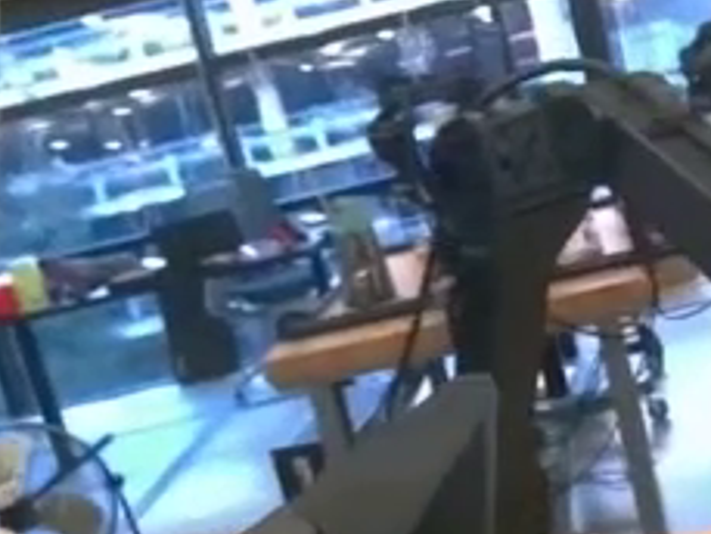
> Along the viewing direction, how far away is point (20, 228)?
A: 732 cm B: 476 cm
B
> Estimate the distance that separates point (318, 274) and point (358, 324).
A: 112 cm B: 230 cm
B
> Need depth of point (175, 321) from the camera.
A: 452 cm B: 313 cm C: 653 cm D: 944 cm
A
